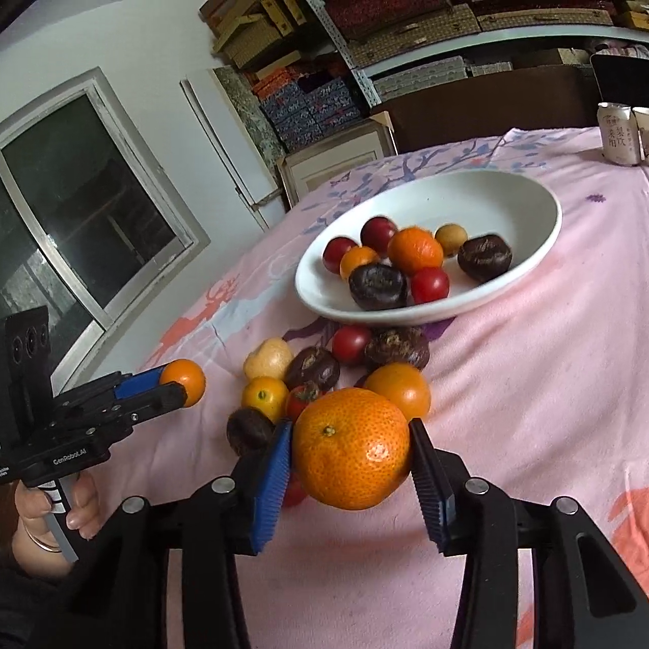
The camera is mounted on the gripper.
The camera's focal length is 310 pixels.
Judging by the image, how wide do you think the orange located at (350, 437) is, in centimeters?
Close to 4.1 centimeters.

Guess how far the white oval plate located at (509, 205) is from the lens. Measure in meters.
Its depth is about 0.266 meters.

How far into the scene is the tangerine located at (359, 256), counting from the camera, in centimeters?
26.0 centimeters from the camera.

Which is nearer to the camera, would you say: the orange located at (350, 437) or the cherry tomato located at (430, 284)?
Closer: the orange

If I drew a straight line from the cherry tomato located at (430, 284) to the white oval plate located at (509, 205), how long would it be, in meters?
approx 0.159 meters

